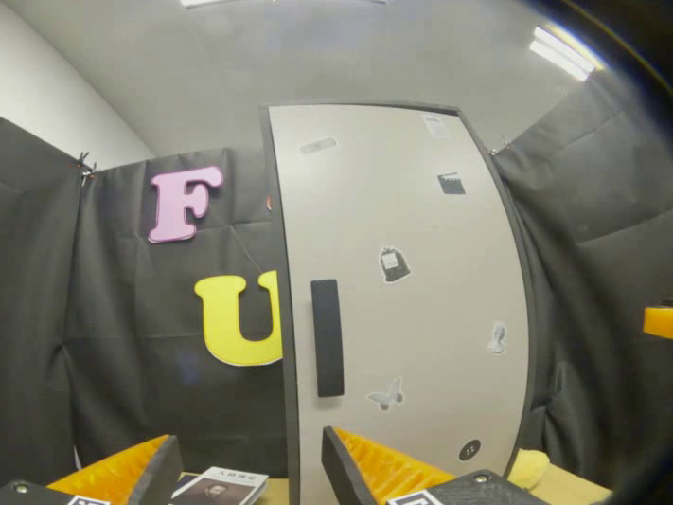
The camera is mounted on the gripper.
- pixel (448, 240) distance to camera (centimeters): 45.6
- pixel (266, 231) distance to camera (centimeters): 104.8
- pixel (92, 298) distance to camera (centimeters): 79.8
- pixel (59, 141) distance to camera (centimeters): 109.9
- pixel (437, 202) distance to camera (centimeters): 47.8
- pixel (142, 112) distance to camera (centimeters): 195.5
